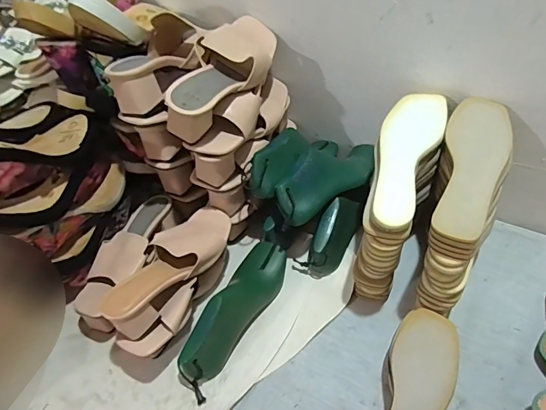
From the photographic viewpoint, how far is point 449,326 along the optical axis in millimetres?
519

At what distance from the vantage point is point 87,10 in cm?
56.7

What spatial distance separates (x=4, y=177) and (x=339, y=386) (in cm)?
52.6

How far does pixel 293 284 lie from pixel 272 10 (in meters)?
0.433

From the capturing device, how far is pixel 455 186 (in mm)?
486

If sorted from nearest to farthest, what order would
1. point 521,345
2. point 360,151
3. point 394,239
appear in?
1. point 394,239
2. point 521,345
3. point 360,151

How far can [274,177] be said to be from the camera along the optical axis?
2.117 feet

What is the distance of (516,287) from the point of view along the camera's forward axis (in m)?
0.625

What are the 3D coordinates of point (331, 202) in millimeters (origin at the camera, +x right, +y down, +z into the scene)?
(98, -4, 675)

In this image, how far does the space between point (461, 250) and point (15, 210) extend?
0.582 metres

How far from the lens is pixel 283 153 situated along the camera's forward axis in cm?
66.1

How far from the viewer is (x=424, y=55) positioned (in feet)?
1.872

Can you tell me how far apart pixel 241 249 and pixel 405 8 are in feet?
1.536

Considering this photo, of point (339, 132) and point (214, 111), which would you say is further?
point (339, 132)

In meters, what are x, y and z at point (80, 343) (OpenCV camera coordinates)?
(-0.306, 0.224, 0.682)

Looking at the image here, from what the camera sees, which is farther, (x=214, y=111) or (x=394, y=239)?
(x=214, y=111)

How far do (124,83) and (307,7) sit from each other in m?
0.276

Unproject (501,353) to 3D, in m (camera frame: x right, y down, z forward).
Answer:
(0.332, 0.216, 0.559)

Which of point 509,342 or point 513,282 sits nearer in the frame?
point 509,342

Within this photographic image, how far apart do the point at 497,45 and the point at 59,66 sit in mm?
612

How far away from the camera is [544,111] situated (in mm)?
529

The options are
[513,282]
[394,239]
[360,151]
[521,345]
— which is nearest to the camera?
[394,239]

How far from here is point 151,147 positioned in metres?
0.668
